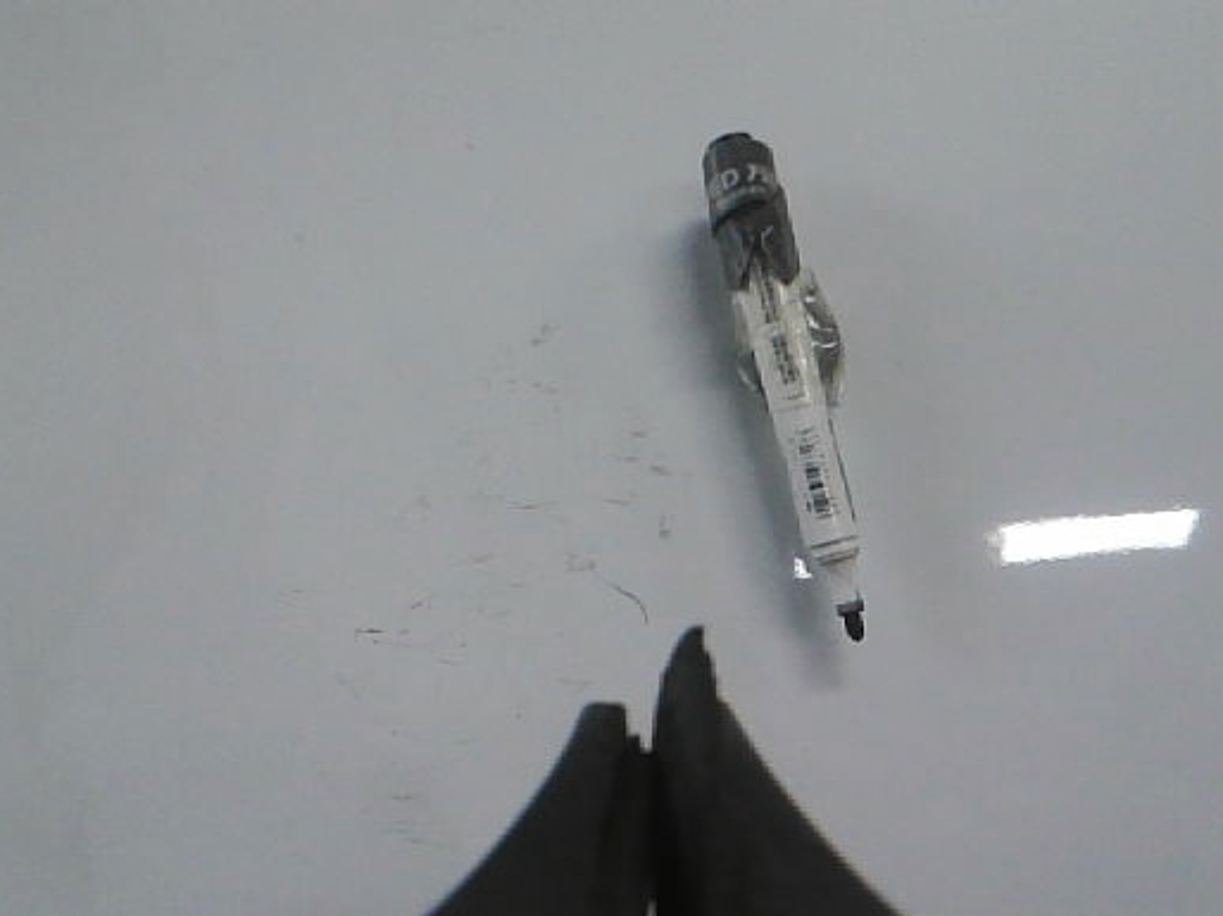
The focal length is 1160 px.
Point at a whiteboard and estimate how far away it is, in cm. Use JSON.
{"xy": [184, 289], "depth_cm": 34.7}
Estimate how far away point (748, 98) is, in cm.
34.4
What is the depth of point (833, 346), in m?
0.318
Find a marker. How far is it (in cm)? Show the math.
Position in the image: (786, 379)
Opposite edges: (743, 135), (850, 637)
Size in pixels = √((850 - 743)² + (637 - 135)²) = 513 px
Real size ≈ 13.6 cm
Distance from the camera = focal length · real size / size in pixels = 1160 · 13.6 / 513 = 30.8 cm
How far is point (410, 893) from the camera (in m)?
0.322
